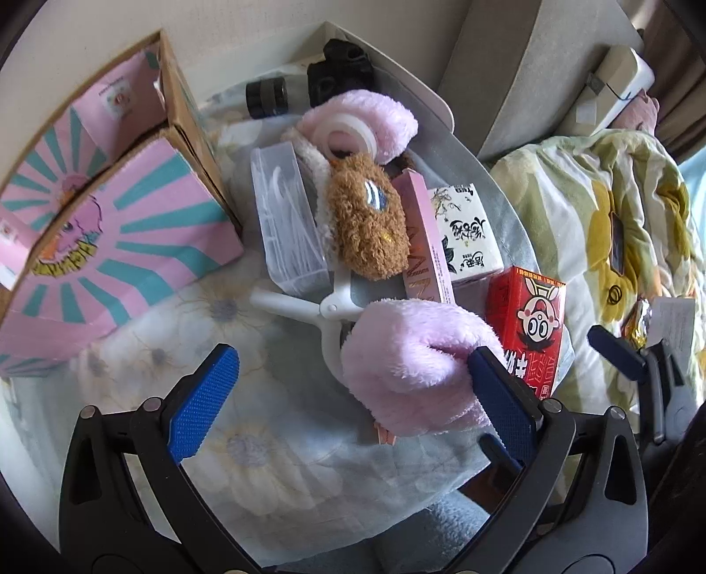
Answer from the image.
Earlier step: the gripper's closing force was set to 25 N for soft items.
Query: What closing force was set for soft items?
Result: 25 N
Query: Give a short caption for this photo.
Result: Gripper over a cluttered, flower-patterned tabletop
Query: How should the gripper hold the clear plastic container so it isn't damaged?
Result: Gently, without squeezing its sides hard
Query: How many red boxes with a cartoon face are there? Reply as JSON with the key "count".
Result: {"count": 1}
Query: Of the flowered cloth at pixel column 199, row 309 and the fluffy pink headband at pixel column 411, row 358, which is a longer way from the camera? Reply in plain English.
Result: Of the flowered cloth at pixel column 199, row 309 and the fluffy pink headband at pixel column 411, row 358, the one farther from the camera is the flowered cloth.
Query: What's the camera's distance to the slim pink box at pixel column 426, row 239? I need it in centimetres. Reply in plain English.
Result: Measured from the camera, the slim pink box at pixel column 426, row 239 is 15.6cm away.
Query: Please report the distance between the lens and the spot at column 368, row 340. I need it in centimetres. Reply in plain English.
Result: The spot at column 368, row 340 sits 10.9cm from the camera.
